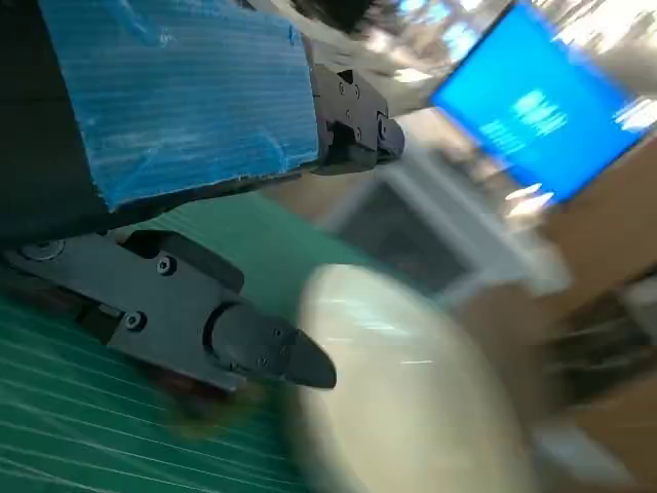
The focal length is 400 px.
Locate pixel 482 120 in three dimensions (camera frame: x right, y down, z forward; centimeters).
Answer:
(50.5, -41.6, 129.8)

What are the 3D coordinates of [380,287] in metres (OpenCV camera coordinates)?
(0.057, 0.040, 0.428)

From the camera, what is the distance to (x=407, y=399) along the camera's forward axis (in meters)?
0.417

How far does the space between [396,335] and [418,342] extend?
1.01 inches

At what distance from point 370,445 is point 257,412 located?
115mm

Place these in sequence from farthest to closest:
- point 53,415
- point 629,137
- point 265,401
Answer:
1. point 629,137
2. point 265,401
3. point 53,415

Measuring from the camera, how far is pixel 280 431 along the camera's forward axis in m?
0.292

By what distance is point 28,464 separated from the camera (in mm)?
183

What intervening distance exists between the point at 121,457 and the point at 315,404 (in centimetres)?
11.4

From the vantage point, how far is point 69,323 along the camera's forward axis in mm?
238

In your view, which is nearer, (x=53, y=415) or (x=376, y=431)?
(x=53, y=415)

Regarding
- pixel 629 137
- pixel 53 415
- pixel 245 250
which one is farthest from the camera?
pixel 629 137

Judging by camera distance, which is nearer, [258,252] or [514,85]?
[258,252]

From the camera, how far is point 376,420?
0.372 meters

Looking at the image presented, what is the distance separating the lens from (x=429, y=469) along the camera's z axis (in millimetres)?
364

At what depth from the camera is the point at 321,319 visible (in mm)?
386

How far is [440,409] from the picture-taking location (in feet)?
1.343

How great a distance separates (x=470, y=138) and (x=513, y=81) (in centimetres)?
20.5

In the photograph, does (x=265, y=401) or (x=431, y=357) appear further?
(x=431, y=357)

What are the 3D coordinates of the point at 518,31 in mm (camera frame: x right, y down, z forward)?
(559, -635, 1162)

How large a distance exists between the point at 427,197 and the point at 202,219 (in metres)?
1.019

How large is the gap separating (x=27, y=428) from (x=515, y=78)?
1.396 m

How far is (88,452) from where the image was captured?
20.2cm
